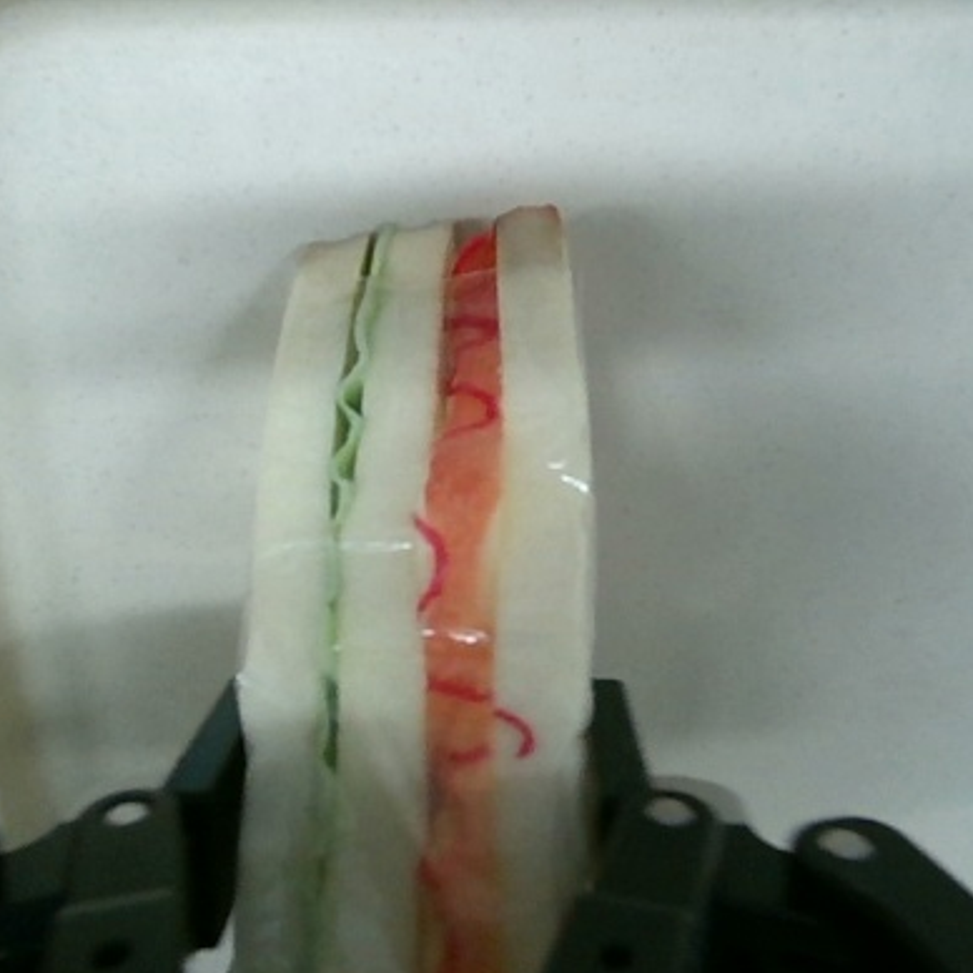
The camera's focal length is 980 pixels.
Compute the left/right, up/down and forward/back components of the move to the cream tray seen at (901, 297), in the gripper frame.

right: 88 millimetres, up: 70 millimetres and forward: 33 millimetres

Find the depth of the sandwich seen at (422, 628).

126 millimetres

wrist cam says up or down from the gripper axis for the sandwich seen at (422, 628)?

up

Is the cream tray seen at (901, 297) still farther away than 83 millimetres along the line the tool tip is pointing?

no

